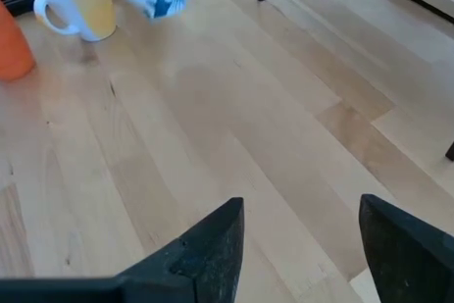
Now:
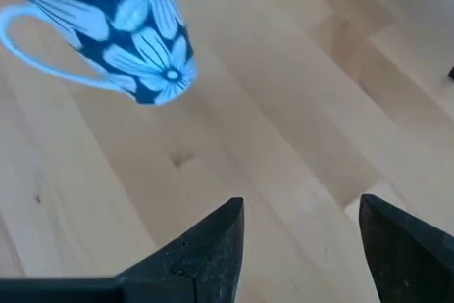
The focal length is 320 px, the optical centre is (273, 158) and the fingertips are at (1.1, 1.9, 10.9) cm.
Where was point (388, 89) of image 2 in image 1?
[389, 167]
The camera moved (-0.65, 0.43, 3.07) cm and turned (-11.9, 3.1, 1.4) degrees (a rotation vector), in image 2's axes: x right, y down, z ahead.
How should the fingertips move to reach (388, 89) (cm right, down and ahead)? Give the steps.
In image 1: (389, 167)
Lens distortion: small
Without the rotation = (389, 167) rotated by (11.9, -3.1, -1.4) degrees = (371, 98)
Shift in x = 371 - 388 = -17 px
Pixels from centre = 371 - 273 = 98 px
Depth = (focal length * move right - pixels from centre * move ahead) / shift = (320 * (-0.65) - 98 * 3.07) / (-17) = (-208 - 300.86) / (-17) = -508.86 / (-17) = 29.9 cm
Right of the camera = (x - centre x) * depth / focal length = (388 - 273) * 29.9 / 320 = 10.7 cm
Down from the camera = (y - centre y) * depth / focal length = (89 - 158) * 29.9 / 320 = -6.4 cm
Offset = (right, down, depth) - fingertips = (10.7, -6.4, 29.9) - (1.1, 1.9, 10.9) = (9.6, -8.3, 19.0) cm
Between the fingers? no
